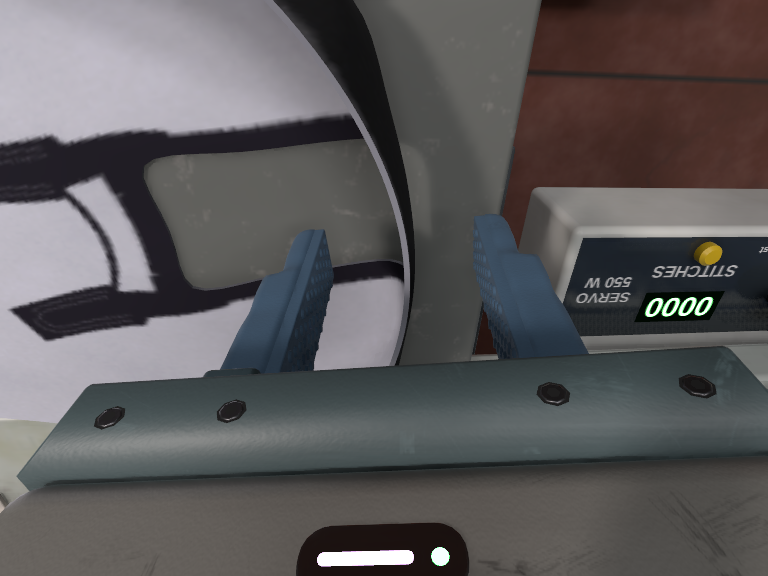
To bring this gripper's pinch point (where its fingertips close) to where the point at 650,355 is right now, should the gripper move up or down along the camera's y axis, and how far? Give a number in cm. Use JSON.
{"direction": "down", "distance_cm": 2.5}

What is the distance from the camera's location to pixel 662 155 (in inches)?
40.27

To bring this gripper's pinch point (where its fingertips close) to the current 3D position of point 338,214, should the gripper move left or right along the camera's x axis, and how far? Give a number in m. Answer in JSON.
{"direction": "left", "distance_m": 0.026}

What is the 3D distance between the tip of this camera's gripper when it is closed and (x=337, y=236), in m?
0.052

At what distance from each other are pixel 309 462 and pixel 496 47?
16.6 centimetres

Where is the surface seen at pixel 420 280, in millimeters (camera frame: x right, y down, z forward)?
(18, -4, 225)

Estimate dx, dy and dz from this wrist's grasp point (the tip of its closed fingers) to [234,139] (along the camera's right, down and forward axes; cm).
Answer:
(-6.4, -4.3, 1.4)

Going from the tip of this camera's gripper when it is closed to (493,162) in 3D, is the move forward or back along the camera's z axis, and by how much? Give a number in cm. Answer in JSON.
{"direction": "forward", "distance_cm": 3.3}

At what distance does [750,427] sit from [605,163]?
43.14 inches

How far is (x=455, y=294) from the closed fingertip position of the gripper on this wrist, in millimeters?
77

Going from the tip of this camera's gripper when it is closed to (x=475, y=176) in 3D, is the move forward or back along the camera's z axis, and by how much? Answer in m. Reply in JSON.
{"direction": "forward", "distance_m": 0.036}

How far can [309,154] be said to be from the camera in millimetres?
186

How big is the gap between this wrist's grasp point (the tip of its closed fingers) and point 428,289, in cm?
6.9

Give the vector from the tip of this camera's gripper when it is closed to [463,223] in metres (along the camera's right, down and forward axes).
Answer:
(0.031, -0.015, 0.047)

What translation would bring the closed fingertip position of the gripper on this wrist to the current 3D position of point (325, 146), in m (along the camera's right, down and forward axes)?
(-0.030, -0.043, 0.022)

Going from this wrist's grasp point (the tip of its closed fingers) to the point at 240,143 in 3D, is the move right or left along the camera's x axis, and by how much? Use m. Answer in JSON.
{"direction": "left", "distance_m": 0.062}

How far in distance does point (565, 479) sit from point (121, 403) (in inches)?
2.78

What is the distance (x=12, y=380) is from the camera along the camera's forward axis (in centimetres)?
22.9

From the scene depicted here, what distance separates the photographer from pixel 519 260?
0.414ft

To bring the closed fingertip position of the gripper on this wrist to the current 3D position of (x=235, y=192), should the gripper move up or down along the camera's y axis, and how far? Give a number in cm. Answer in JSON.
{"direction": "up", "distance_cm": 2.5}
